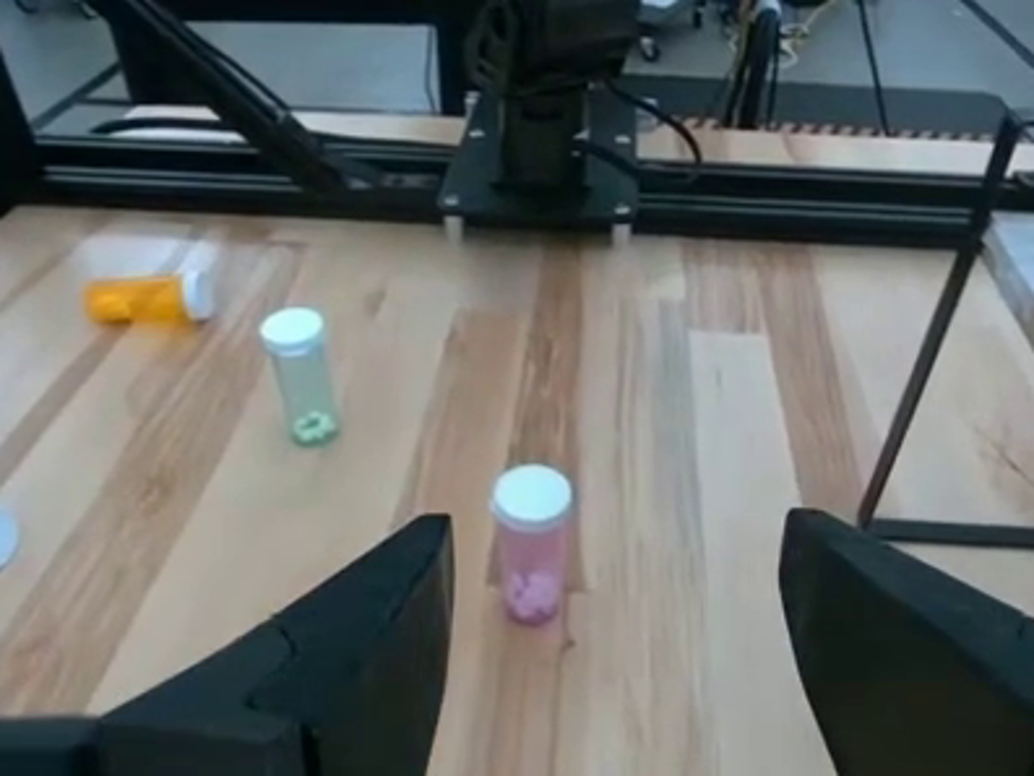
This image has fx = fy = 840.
Query: I'd like to know the distance between the pink medicine bottle at pixel column 535, row 490 and the small orange bottle at pixel column 170, row 298.
Result: 27.9 cm
Query: Which would the camera see as farther away: the small orange bottle at pixel column 170, row 298 or the pink medicine bottle at pixel column 535, row 490?
Result: the small orange bottle
Query: I'd like to know the width of the pink medicine bottle at pixel column 535, row 490.
Result: 2.6 cm
